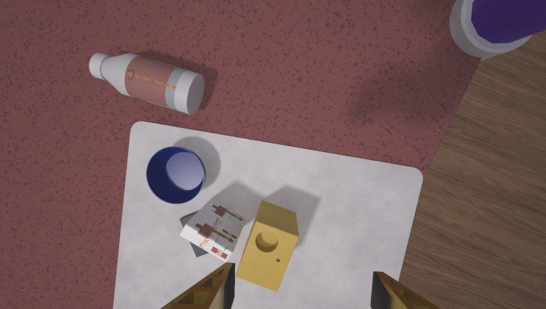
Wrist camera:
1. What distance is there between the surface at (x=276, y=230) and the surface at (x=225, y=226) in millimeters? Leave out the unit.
66
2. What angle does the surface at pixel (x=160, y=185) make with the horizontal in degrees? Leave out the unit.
71
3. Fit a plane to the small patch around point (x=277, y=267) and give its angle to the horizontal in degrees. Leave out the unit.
0
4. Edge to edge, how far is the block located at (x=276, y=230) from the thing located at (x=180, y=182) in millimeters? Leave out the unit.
75
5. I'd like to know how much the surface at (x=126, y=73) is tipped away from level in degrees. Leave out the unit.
1
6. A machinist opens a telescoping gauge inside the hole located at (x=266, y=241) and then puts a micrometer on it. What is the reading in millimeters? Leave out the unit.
24
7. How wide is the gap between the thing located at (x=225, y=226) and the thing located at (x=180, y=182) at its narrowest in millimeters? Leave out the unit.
15
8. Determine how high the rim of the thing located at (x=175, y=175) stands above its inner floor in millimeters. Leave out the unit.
30
